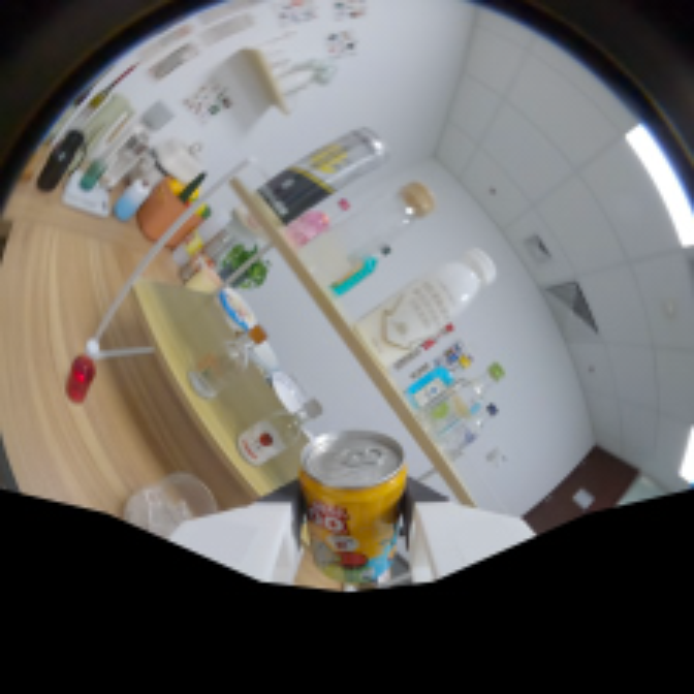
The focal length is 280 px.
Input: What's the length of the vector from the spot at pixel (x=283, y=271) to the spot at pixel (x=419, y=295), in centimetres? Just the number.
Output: 201.6
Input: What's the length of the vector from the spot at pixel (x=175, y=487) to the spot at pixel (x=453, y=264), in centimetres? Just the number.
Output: 34.6
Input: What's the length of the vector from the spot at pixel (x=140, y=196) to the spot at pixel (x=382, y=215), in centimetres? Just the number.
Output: 67.6
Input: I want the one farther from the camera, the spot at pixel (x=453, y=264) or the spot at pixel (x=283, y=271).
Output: spot at pixel (x=283, y=271)
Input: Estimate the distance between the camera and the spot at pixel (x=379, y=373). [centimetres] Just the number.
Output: 21.6
